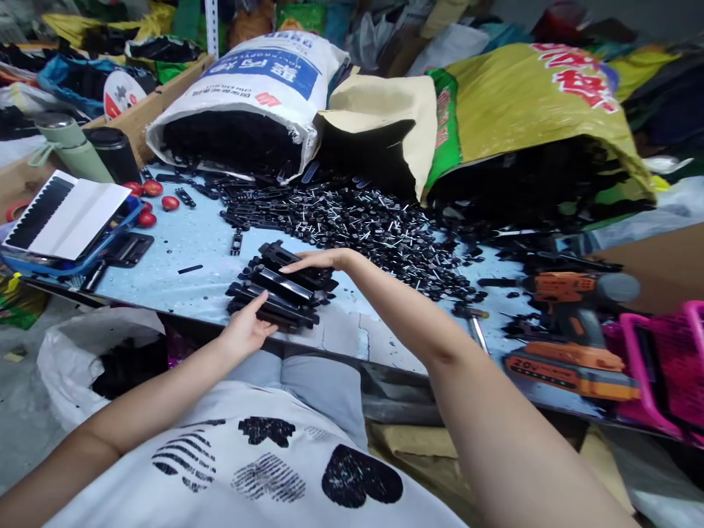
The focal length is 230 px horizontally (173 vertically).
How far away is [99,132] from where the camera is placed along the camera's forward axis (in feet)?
1.07

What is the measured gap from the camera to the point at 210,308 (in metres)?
0.38

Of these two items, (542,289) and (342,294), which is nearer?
(342,294)

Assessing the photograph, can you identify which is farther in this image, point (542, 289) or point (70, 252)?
point (542, 289)

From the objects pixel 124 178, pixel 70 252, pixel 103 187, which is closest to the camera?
pixel 70 252

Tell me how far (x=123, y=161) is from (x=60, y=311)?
97.3 cm

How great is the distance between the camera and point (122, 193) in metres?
0.31

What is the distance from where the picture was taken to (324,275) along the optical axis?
1.422ft

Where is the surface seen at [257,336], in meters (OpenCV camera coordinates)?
(-0.129, 0.140, 0.315)

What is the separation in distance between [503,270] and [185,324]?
0.86 metres

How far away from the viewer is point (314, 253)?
41.2 cm

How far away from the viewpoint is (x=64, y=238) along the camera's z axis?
24.6 centimetres

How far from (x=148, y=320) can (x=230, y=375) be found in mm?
457

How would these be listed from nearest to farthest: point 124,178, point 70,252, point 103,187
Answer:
point 70,252, point 103,187, point 124,178

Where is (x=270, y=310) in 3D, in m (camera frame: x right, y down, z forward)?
(-0.136, 0.109, 0.392)

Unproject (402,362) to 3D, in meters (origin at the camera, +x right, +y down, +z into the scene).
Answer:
(0.082, 0.239, 0.499)

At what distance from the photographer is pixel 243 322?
29.3 centimetres

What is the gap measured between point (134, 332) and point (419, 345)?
94.0 cm

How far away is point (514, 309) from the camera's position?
72.9cm

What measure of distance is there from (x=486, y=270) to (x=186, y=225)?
30.75 inches

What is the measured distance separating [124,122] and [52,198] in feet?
1.09

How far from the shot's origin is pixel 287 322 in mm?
405
